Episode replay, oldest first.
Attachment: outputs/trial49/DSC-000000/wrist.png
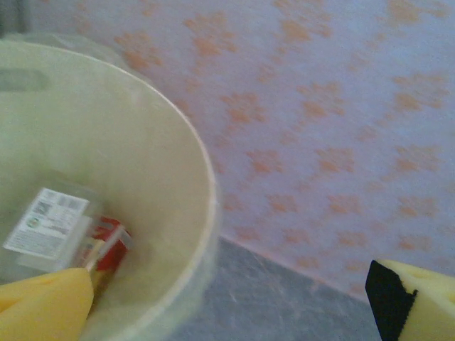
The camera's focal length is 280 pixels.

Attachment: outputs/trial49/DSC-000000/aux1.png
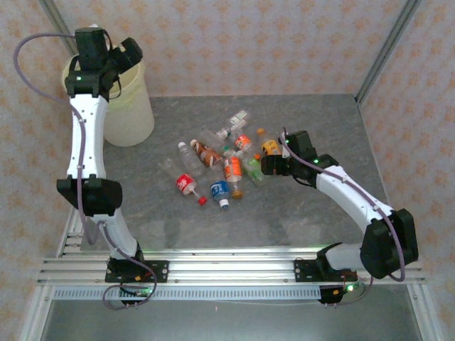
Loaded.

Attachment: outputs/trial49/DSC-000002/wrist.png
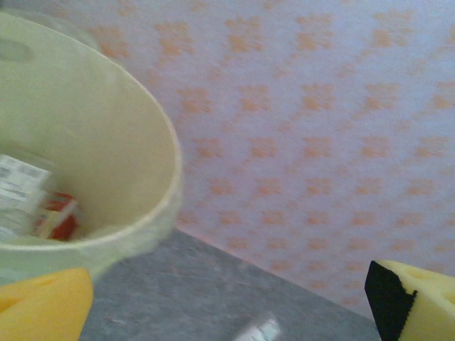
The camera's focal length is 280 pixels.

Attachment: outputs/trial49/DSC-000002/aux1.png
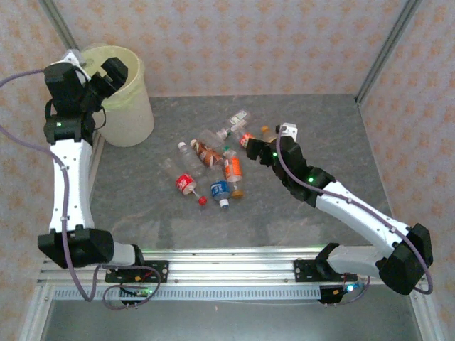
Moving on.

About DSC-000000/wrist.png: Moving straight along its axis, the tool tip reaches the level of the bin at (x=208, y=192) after 14.3 cm.
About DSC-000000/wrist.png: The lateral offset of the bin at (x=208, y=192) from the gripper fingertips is 1.7 cm left.
